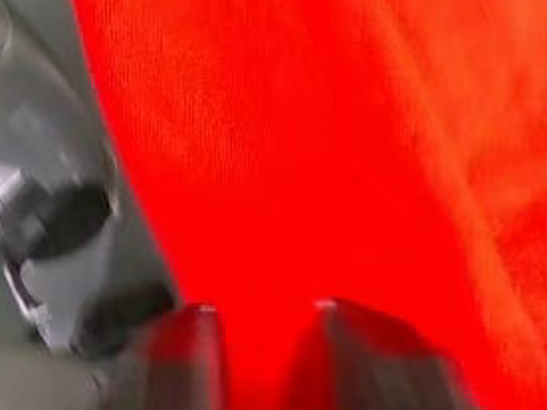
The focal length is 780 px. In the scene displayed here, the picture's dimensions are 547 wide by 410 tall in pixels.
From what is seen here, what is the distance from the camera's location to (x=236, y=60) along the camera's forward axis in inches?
4.57

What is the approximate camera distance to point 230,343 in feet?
0.315

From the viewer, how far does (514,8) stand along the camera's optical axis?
11.8 centimetres

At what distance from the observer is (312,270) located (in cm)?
10.3

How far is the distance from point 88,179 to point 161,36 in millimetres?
477

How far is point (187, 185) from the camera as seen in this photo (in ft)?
0.353

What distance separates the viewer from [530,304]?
0.104 meters

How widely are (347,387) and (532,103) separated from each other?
0.193 feet

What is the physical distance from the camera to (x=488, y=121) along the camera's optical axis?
0.115 m

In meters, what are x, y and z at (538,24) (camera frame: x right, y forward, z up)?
(0.039, 0.117, 0.026)

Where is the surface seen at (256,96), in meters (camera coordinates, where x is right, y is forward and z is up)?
(-0.003, 0.115, 0.016)

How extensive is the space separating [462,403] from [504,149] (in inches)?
1.95

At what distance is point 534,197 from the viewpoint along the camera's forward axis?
112 millimetres

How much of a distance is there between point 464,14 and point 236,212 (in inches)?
1.81

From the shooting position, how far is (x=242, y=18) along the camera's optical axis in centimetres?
11.8

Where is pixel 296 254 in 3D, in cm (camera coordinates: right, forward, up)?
(0.3, 10.4, -0.7)

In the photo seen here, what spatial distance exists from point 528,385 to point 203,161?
5.2cm

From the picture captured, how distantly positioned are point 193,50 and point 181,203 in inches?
0.96
